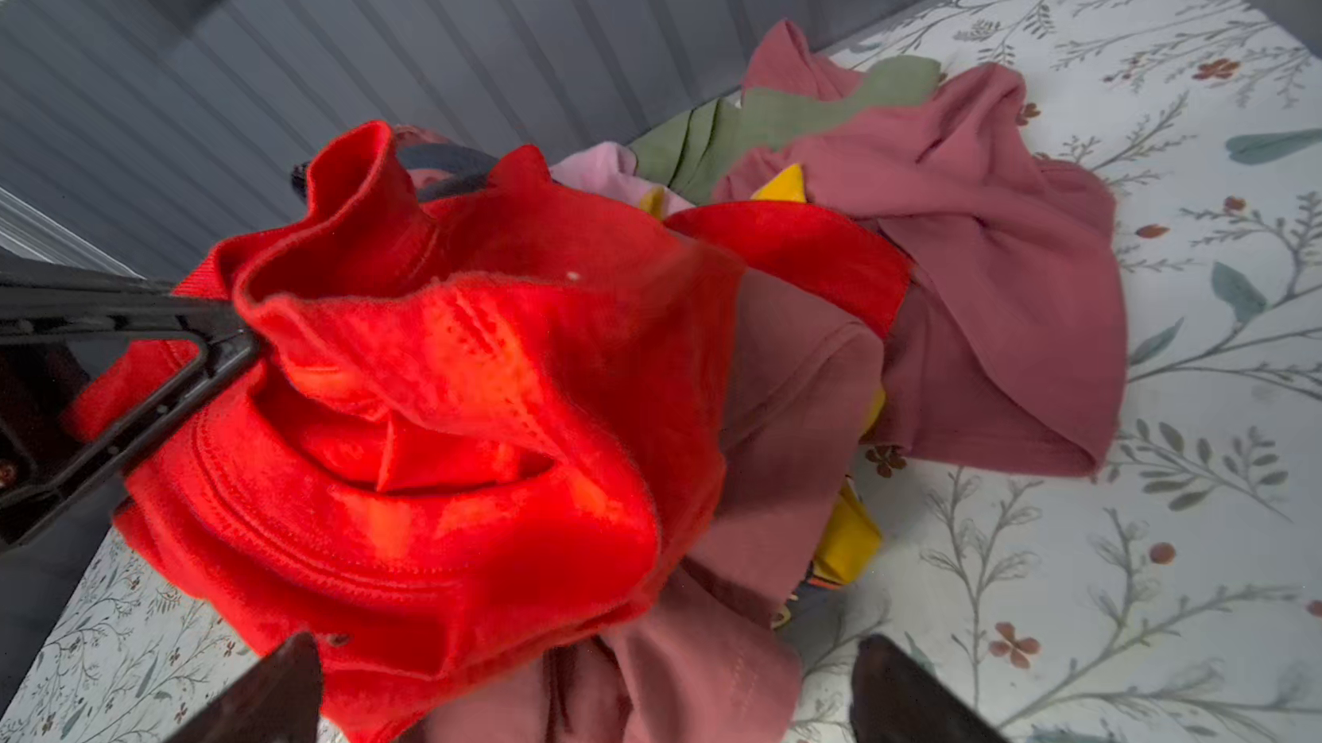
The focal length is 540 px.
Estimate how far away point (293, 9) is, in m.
0.48
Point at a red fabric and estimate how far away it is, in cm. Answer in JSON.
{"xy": [443, 491], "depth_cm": 14.4}
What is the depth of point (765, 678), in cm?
17.7
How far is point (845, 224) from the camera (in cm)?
23.4
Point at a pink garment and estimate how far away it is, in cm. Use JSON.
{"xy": [1005, 348], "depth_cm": 22.5}
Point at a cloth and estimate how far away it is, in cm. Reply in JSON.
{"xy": [596, 169], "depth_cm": 41.0}
